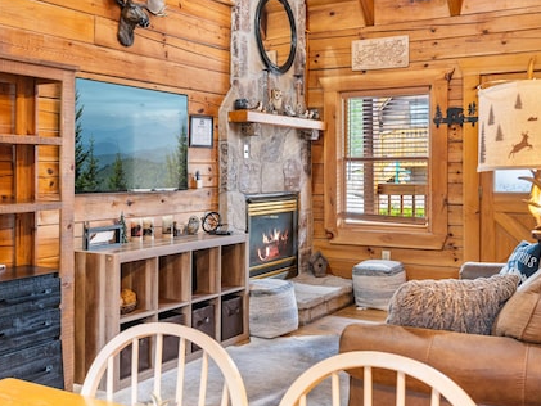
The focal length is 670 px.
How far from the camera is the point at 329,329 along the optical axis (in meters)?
5.31

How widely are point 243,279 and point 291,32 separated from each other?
2693 millimetres

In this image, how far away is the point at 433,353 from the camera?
2.47 m

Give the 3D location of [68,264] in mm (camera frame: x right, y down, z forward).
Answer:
(-1086, 329, 3542)

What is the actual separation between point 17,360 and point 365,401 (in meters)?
2.28

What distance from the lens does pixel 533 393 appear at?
7.63ft

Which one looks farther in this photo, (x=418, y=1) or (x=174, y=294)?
(x=418, y=1)

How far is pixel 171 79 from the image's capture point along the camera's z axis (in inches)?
194

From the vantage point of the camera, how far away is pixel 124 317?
3903 millimetres

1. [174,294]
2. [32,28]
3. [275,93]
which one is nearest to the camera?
[32,28]

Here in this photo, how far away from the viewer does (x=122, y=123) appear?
14.5 feet

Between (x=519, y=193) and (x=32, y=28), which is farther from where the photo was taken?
(x=519, y=193)

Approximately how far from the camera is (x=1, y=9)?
357 cm

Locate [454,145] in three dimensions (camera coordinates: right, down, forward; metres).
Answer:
(1.72, -0.54, 6.35)

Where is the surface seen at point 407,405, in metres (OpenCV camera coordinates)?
(0.50, 0.74, 2.52)

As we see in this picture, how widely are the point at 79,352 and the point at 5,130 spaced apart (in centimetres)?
136

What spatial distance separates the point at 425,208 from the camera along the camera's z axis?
6609 millimetres

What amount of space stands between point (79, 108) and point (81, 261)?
0.96 meters

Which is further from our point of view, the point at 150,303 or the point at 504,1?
the point at 504,1

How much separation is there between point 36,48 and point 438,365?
2814mm

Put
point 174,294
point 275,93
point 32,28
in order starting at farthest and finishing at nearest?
1. point 275,93
2. point 174,294
3. point 32,28

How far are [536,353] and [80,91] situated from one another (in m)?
2.97

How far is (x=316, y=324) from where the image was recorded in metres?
5.50
